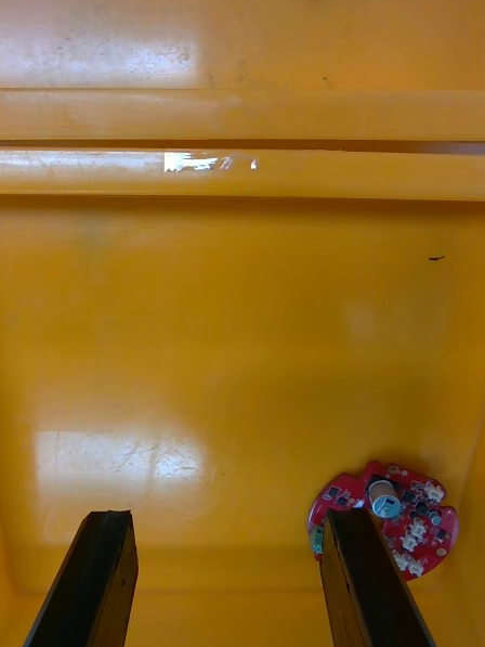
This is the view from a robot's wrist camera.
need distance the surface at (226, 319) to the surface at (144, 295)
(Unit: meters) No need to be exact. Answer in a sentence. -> Between the surface at (226, 319) and the surface at (144, 295), the distance is 0.05 meters.
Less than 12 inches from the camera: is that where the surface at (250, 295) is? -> yes
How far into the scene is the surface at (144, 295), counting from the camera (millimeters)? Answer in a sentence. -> The surface at (144, 295) sits 223 millimeters from the camera.
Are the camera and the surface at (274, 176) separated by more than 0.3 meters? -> no
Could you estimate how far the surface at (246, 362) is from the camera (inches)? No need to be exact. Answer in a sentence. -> The z-distance from the camera to the surface at (246, 362) is 9 inches.
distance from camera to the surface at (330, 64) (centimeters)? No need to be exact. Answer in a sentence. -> In this image, the depth of the surface at (330, 64) is roughly 19 centimeters.
